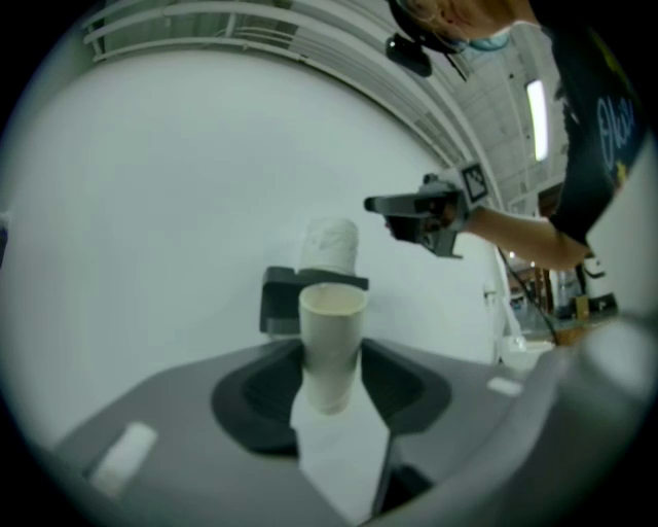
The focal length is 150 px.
[request] Point x=333, y=207 nearer to the lens than point x=351, y=179?
1) No 2) Yes
[reply] 2) Yes
[request] Is point x=404, y=280 nearer the camera than point x=333, y=328 is?
1) Yes 2) No
[reply] 2) No
[request] How far away does point x=207, y=302 sit from the point where this was shot?
1) 73 cm 2) 21 cm 3) 39 cm 4) 135 cm
[reply] 2) 21 cm
[request] what is distance between point x=404, y=280 and point x=427, y=266
1) 56 cm 2) 31 cm 3) 17 cm
[reply] 3) 17 cm
[request] Report the depth value at point x=240, y=192.
1) 46 cm 2) 28 cm 3) 75 cm
[reply] 2) 28 cm
[request] Please tell me the depth of point x=427, y=266 as seen from the camera.
1) 53 cm 2) 25 cm
[reply] 1) 53 cm
